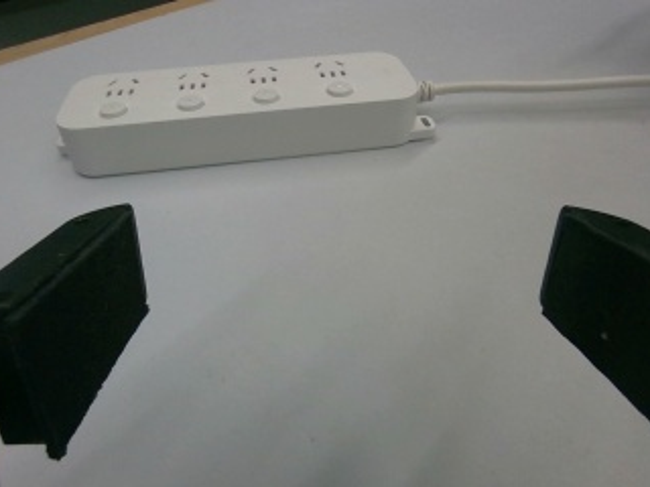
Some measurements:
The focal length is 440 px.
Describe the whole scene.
A white power strip with four outlets and four round buttons lies on a pale, flat surface, with its cord running off to the right. Two dark gripper fingers reach in from the left and right sides, with empty surface between them.
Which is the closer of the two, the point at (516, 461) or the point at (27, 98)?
The point at (516, 461).
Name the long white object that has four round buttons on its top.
A power strip
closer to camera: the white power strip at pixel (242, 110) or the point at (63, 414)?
The point at (63, 414).
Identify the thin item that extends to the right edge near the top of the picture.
A white power cord
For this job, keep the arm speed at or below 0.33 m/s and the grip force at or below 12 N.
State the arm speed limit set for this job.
The arm speed limit is 0.33 m/s.
